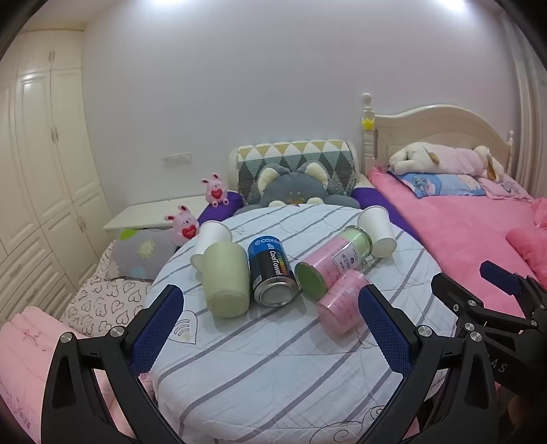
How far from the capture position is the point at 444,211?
720mm

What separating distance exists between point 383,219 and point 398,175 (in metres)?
0.875

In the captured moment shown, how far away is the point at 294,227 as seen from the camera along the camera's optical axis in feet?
1.603

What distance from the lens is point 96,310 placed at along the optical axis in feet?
2.453

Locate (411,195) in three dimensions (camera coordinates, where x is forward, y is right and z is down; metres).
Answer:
(0.890, 0.688, -0.136)

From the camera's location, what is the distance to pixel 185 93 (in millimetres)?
1089

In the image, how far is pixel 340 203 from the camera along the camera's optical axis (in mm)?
946

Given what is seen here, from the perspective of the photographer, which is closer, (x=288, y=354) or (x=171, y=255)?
(x=288, y=354)

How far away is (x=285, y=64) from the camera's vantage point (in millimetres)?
975

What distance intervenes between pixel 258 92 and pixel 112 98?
1177mm

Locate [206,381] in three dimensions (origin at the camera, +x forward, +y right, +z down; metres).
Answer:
(0.190, -0.079, 0.189)

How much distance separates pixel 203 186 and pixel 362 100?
47.01 inches

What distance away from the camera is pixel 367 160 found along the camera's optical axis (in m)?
1.185

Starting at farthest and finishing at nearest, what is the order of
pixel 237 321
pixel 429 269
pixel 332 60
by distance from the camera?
pixel 332 60
pixel 429 269
pixel 237 321

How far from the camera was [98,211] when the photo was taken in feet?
4.682

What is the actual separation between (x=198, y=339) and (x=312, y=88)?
127.1 cm

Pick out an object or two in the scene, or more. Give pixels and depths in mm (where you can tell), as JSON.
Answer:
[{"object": "gray plush toy", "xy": [291, 188], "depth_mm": 999}, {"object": "pink blanket", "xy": [462, 233]}, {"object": "round tabletop", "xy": [274, 377], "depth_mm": 195}, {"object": "white paper cup", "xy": [212, 236], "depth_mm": 377}, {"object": "pink cup", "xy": [343, 302], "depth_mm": 227}, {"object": "pale green cup", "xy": [226, 280], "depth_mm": 272}]

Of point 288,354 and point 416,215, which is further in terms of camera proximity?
point 416,215
